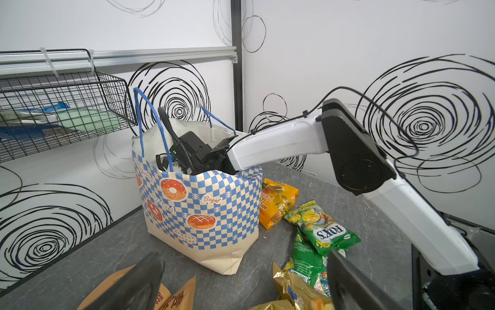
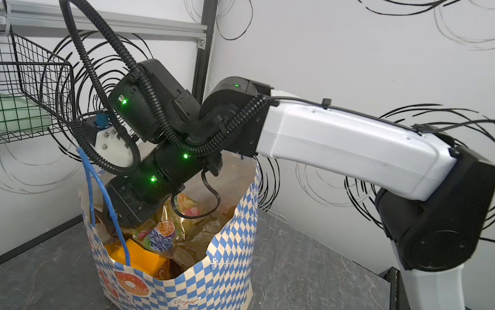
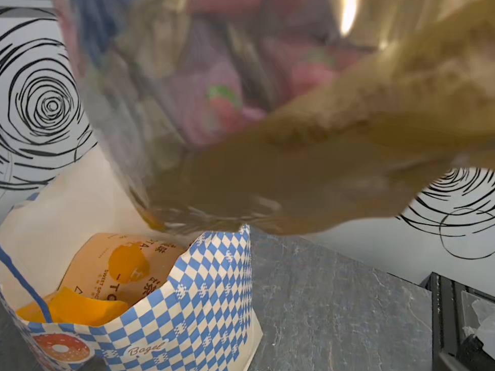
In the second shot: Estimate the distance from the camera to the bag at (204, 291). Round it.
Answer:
28 cm
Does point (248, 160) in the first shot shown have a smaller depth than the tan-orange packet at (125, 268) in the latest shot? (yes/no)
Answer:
Yes
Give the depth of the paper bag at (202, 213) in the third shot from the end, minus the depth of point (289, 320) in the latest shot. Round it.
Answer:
-29 cm
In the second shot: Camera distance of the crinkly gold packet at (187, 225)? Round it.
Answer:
39 cm
